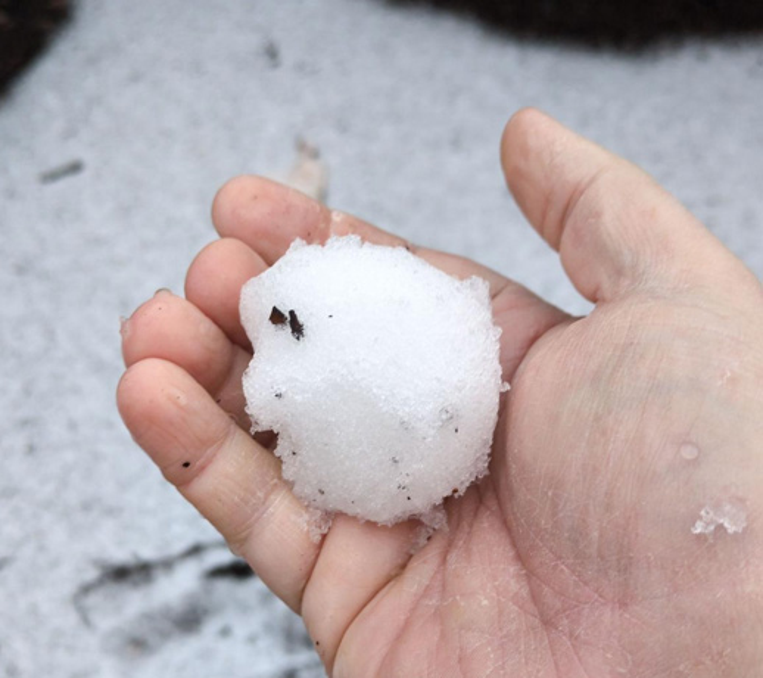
**Question:** Please tell me the depth of the packed snow ball as seen from the camera. Give it in m. No need to be exact. Tell me briefly.
**Answer:** Depth: 0.22 m.

**Question:** Where along the depth axis is the spot at pixel 298,434, counting from the camera in m? No need to be exact. Tell me briefly.
**Answer:** Roughly 0.23 m from the viewpoint.

**Question:** How far is the packed snow ball at pixel 373,378 located from the spot at pixel 298,434 in m? No need to be exact. Answer in a sentence.
**Answer:** The distance is about 0.02 m.

**Question:** Say how far the spot at pixel 233,230 is from the spot at pixel 392,572. Give it in m. No need to be exact. Answer in a sentence.
**Answer:** The distance is about 0.08 m.

**Question:** Range to the spot at pixel 570,240 in m? No need to be exact. Answer in a sentence.
**Answer:** I'd say 0.24 m.

**Question:** Depth reading at the spot at pixel 233,230 in m? No need to be exact. Tell me briefly.
**Answer:** Looks like 0.25 m.

**Question:** Along the viewing direction, how far away is the spot at pixel 392,572 in m? No need to be exact. Tell me briefly.
**Answer:** 0.23 m, roughly.

